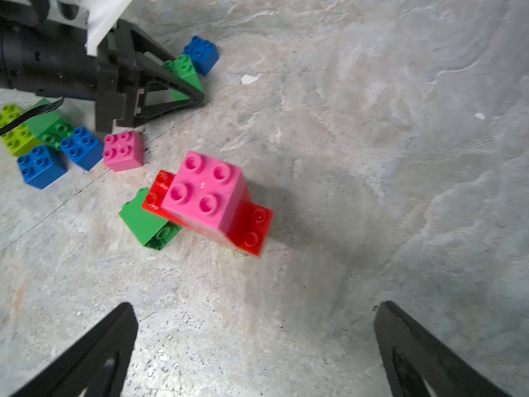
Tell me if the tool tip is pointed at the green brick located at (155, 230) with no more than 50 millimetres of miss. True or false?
false
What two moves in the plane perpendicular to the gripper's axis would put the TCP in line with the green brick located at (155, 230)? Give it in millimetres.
It's 81 millimetres left and 41 millimetres down.
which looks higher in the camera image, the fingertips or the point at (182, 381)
In the camera image, the fingertips appear higher than the point at (182, 381).
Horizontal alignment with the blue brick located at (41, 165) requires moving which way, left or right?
From what I can see, left.
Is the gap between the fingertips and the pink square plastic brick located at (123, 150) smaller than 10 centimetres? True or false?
false
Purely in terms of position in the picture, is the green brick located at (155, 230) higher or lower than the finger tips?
In the picture, the green brick located at (155, 230) appears higher than the finger tips.
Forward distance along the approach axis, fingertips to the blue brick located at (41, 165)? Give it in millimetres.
162 millimetres.
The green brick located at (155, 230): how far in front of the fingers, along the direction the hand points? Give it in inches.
4.0 inches in the pointing direction.
